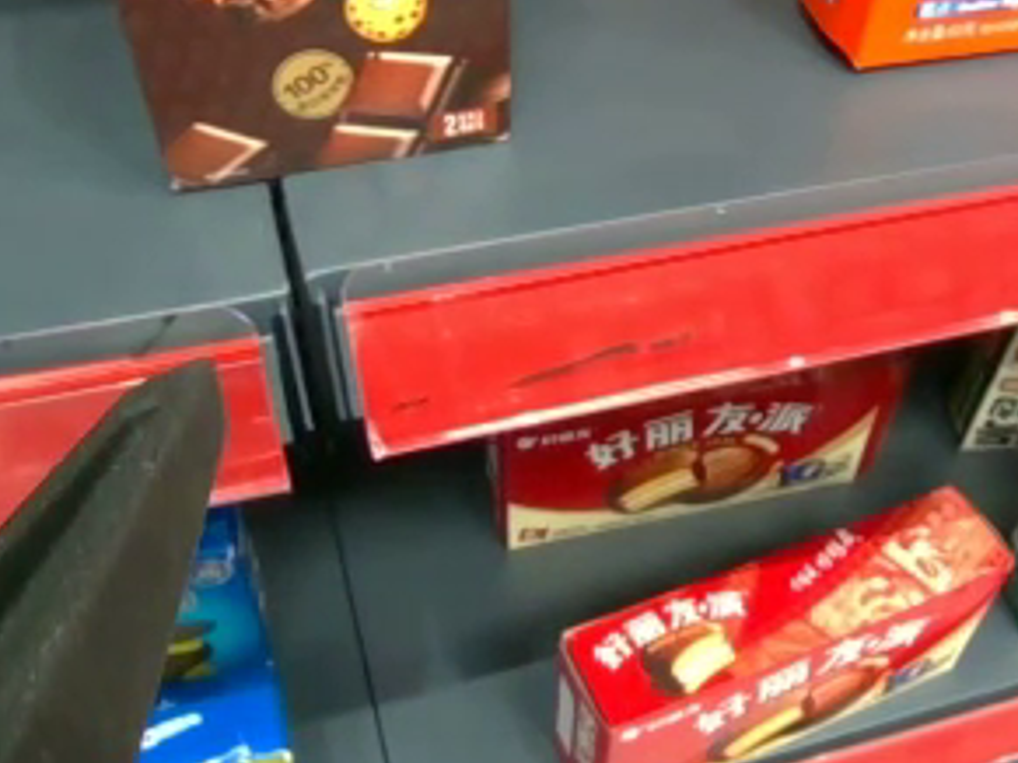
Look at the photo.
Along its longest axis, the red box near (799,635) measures 26 cm.
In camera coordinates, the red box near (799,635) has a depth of 56 cm.
